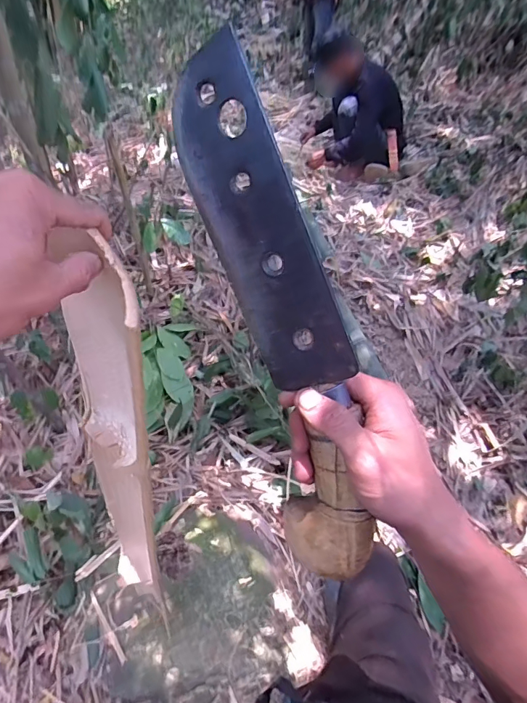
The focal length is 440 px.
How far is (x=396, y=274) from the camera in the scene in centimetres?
204.8

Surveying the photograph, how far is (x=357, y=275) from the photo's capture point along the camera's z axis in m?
2.01

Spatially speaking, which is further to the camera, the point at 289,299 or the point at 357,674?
the point at 357,674

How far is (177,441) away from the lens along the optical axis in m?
1.49

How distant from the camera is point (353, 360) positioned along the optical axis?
27.6 cm

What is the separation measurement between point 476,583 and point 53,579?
4.114ft

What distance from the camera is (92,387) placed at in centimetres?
40.4

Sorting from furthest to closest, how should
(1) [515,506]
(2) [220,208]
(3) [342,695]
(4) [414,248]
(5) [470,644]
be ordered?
(4) [414,248], (1) [515,506], (3) [342,695], (5) [470,644], (2) [220,208]

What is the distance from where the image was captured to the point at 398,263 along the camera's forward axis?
210.3 centimetres

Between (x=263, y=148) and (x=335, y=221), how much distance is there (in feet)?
7.32

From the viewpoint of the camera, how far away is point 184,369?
5.408ft

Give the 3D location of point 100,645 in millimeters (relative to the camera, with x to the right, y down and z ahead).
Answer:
(-402, 724, 1078)

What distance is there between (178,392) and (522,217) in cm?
192.9

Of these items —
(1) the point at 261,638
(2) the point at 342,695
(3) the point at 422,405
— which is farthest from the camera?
(3) the point at 422,405

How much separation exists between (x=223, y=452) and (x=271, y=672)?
0.61 m

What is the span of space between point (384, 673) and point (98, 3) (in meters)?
2.11

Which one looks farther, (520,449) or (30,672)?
(520,449)

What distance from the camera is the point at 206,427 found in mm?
1507

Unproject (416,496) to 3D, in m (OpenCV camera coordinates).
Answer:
(0.094, 0.089, 0.269)

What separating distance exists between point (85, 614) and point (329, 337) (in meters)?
1.20

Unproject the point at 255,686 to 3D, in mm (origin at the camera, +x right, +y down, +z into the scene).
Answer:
(-17, 750, 978)

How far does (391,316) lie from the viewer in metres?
1.89

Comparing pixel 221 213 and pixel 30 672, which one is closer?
pixel 221 213
